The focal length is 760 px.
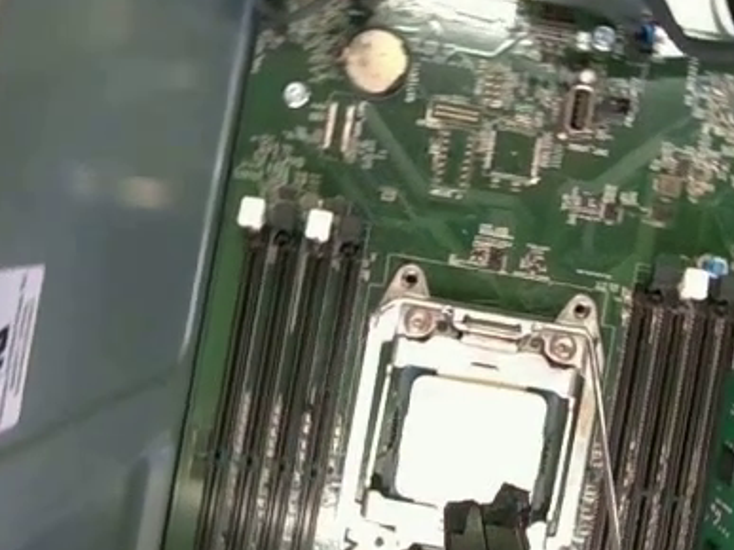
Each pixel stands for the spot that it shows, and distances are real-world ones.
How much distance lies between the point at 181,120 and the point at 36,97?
0.236 feet

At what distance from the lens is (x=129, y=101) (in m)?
0.169

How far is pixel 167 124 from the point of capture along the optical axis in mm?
194

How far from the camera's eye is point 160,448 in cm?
24.0

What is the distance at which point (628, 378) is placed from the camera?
0.236 metres

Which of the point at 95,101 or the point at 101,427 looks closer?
the point at 95,101

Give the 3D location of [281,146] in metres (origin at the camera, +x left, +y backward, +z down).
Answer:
(0.027, -0.245, -0.041)

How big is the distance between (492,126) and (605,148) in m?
0.038

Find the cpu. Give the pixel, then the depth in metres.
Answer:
[469,440], 0.235 metres

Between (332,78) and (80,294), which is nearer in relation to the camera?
(80,294)

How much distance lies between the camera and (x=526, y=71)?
0.237 meters

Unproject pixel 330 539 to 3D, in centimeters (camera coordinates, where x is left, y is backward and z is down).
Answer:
(1.1, -24.7, 8.4)

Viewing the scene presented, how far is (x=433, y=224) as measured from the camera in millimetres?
242

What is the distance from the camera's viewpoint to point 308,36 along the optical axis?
242 millimetres

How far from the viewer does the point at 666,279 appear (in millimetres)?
218

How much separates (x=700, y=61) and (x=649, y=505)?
0.144 m

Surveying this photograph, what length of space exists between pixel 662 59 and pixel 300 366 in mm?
154

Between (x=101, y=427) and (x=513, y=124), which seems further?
(x=513, y=124)
